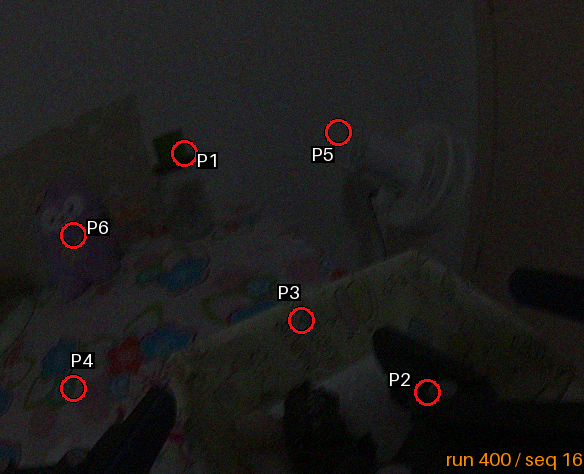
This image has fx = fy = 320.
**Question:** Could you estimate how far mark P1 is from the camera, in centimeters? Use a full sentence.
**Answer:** The camera's distance to mark P1 comes out to 48.4 cm.

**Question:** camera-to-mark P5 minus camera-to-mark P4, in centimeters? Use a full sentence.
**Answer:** In this image, mark P5 is behind mark P4 by roughly 49.1 cm.

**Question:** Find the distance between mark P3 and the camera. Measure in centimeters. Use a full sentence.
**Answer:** From the look of it, mark P3 is 19.8 cm from the camera.

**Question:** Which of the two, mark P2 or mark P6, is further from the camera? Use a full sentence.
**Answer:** Seen from the camera, of mark P2 and mark P6 the further one is mark P6.

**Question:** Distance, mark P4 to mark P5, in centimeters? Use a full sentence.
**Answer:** The segment joining mark P4 and mark P5 has a length of 74.5 cm.

